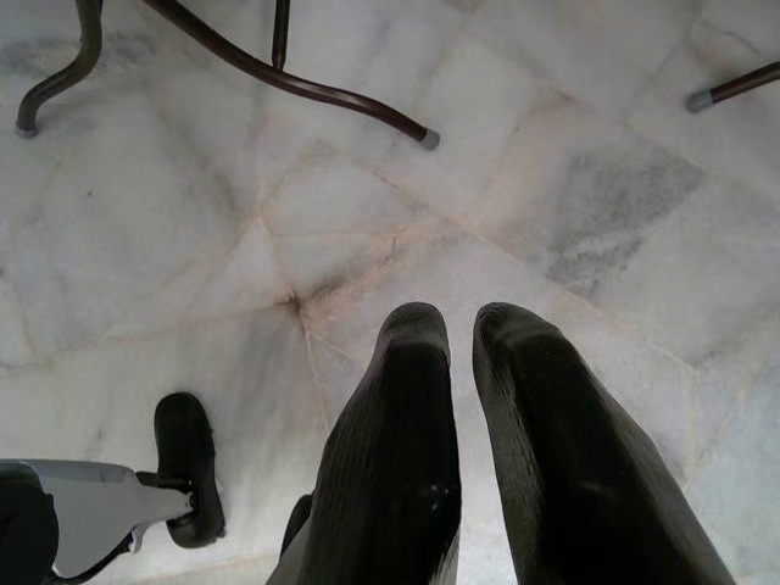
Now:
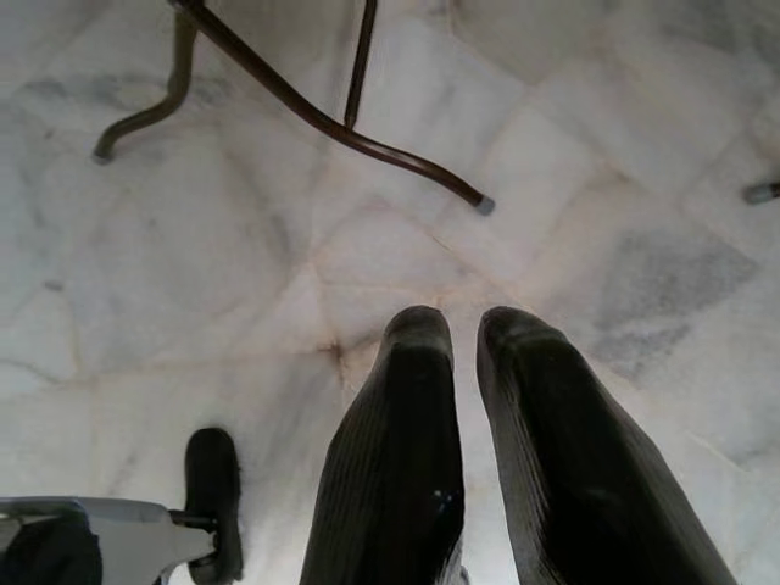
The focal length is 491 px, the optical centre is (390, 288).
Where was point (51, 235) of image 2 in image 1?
out of view
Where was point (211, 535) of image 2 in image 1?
[187, 496]
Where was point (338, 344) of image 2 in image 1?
[295, 296]
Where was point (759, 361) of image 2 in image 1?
[710, 265]
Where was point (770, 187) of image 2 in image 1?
[711, 92]
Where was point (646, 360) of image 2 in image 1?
[602, 276]
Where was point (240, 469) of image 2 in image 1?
[212, 431]
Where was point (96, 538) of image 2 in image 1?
[50, 497]
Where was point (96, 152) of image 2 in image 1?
[19, 126]
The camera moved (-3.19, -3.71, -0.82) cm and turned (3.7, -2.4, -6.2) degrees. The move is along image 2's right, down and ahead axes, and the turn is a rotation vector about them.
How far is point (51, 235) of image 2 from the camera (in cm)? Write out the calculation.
Same point in image 1: out of view, so can't triangulate
Depth by eye: about 81.8 cm
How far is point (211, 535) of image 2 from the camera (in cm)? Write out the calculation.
Same point in image 1: (187, 496)
Lens distortion: small
Corrected for the turn = (187, 496) rotated by (-3.7, 2.4, 6.2) degrees = (182, 508)
Parallax in x = 182 - 211 = -29 px
Pixels from centre = 182 - 390 = -208 px
Depth = (focal length * move right - pixels from centre * move ahead) / parallax = (491 * (-3.19) - (-208) * (-0.82)) / (-29) = (-1566.29 - 170.56) / (-29) = -1736.85 / (-29) = 59.9 cm
